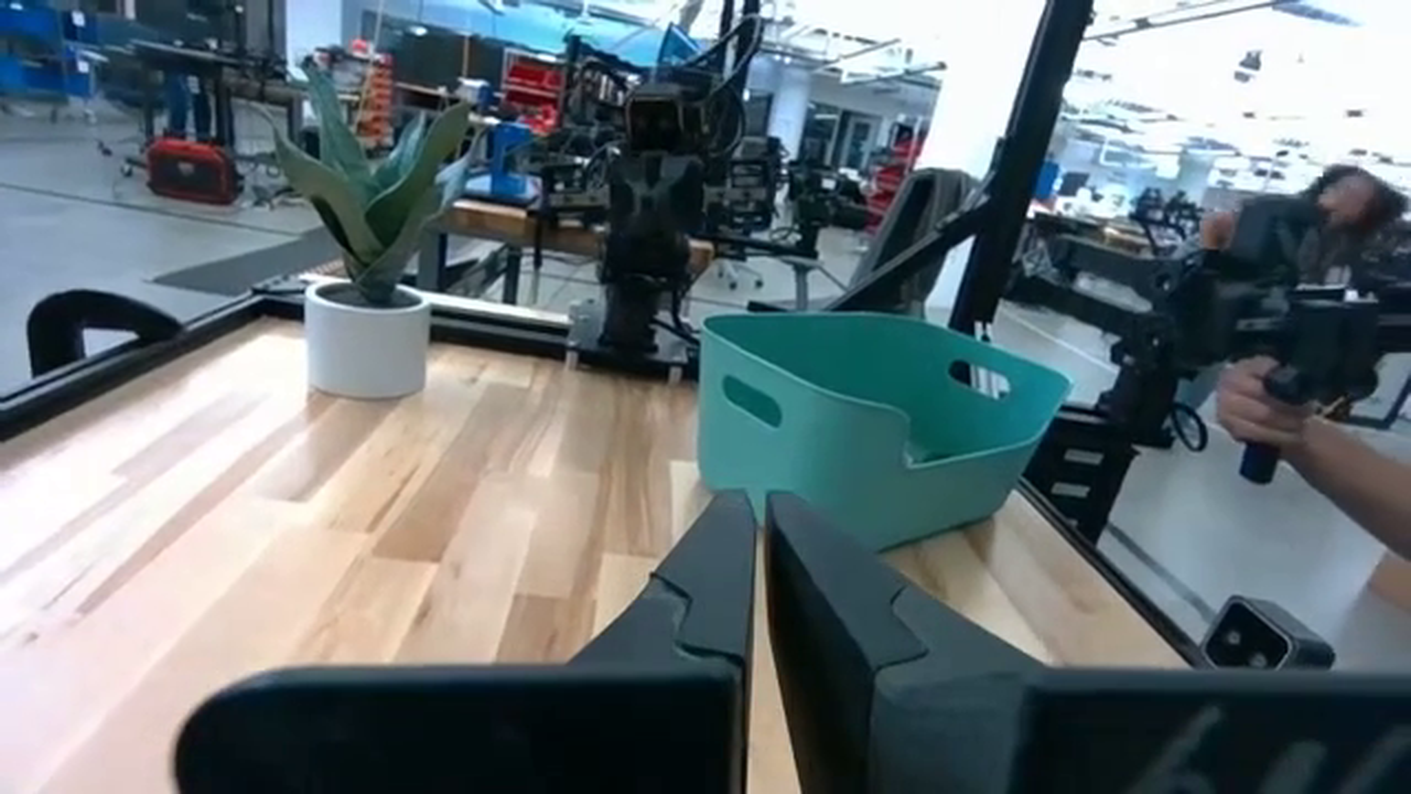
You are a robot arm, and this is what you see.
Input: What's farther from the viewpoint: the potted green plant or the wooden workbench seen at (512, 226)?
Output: Farther: the wooden workbench
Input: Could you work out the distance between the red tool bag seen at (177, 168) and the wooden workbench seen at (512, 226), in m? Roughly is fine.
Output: Close to 3.98 meters.
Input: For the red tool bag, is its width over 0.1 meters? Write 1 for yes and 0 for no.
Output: 1
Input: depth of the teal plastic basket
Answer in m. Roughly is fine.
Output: I'd say 0.44 meters.
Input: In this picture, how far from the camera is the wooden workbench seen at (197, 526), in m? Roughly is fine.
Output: Depth: 0.39 meters.
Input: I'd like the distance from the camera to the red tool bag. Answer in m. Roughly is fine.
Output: I'd estimate 4.33 meters.
